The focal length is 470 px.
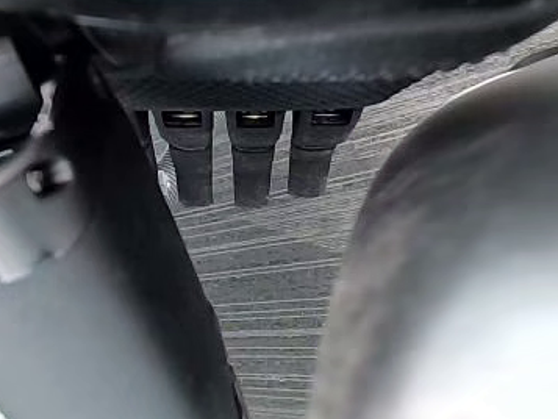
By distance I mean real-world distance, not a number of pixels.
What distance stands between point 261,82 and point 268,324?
77.0cm

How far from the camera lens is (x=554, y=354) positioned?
0.145m

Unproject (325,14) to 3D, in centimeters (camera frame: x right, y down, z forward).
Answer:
(0.5, -2.0, 5.2)

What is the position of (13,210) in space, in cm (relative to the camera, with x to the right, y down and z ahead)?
(-2.7, 0.0, 4.5)

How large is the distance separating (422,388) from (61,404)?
0.134 m

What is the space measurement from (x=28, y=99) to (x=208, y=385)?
0.048 metres

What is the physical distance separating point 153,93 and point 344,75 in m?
0.027

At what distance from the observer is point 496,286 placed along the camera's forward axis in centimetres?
16.4

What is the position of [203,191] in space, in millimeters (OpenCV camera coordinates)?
(-25, -5, 151)

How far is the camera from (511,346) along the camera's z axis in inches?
5.98

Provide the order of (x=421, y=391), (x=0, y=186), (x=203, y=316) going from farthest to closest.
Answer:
(x=421, y=391), (x=203, y=316), (x=0, y=186)

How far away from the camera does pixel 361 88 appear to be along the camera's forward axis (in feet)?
0.257

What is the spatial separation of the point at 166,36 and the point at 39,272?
0.029 m

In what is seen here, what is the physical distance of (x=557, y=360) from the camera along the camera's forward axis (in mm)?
145

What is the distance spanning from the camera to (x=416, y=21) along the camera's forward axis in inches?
2.18

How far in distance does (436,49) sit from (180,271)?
43 millimetres

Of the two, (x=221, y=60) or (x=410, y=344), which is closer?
(x=221, y=60)

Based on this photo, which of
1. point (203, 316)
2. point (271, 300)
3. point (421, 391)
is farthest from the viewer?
point (271, 300)

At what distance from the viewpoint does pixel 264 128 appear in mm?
115

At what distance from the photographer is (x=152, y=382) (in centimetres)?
6.1

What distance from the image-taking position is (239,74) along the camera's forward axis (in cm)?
6.2

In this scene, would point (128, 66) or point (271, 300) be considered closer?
point (128, 66)
